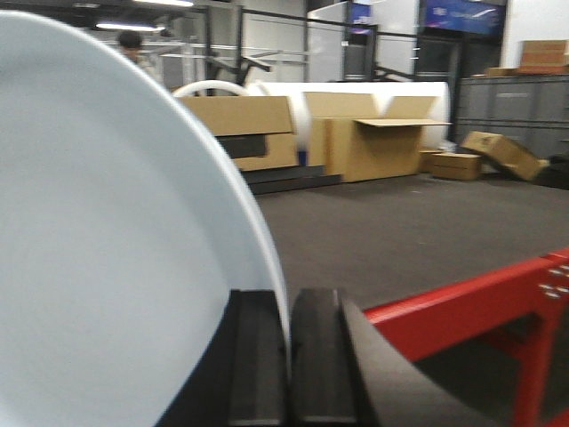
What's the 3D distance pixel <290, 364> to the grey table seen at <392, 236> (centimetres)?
~102.9 cm

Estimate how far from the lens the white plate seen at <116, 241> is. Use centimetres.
~14.9 cm

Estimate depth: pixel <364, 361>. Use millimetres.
~80 mm

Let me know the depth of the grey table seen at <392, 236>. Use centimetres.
~108.1 cm

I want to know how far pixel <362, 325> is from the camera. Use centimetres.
~9.5 cm

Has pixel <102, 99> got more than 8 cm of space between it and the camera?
yes

